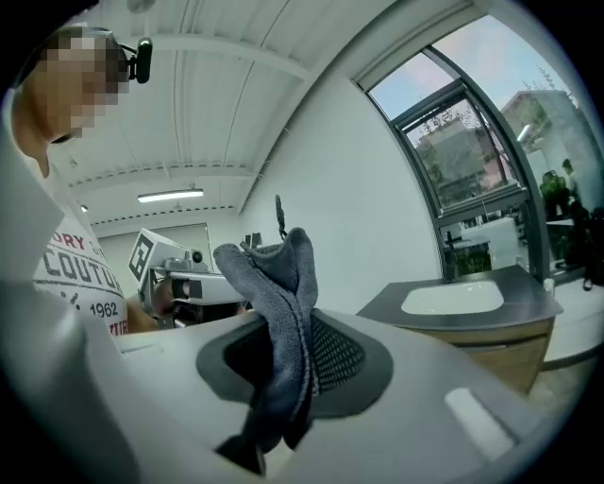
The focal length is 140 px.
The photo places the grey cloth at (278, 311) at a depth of 0.08m.
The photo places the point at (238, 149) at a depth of 2.04m.
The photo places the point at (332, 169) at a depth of 1.24m.
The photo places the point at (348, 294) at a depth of 1.27m.
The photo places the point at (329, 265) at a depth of 1.44m.
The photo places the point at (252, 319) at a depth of 0.08m.
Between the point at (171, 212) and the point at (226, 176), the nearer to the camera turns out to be the point at (226, 176).
